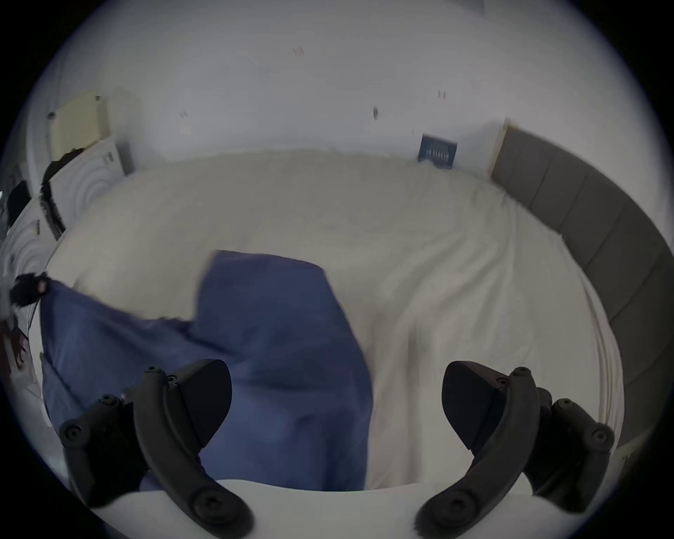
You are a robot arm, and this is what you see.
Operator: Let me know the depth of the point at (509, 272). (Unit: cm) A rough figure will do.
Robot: 25cm
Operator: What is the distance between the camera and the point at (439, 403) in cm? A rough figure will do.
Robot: 14cm
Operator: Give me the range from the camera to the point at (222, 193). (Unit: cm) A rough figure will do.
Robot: 36cm
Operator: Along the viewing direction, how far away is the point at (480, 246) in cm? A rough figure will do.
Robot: 29cm
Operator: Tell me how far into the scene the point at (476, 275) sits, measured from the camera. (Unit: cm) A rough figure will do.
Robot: 24cm
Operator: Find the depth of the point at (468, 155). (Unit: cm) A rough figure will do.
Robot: 72cm
